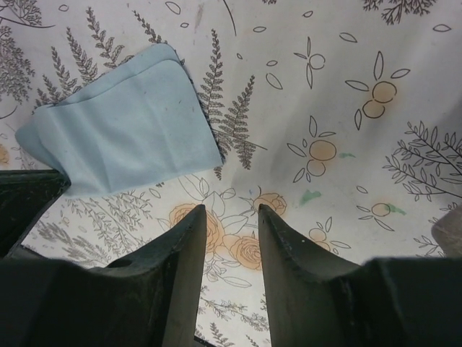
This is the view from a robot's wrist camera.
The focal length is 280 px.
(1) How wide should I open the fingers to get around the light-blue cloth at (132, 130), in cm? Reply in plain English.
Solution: I'd say 6.9 centimeters.
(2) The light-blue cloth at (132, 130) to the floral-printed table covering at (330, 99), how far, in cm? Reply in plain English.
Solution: 11.5 centimeters or so.
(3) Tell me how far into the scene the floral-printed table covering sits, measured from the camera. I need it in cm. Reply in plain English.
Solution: Depth: 12.9 centimeters.
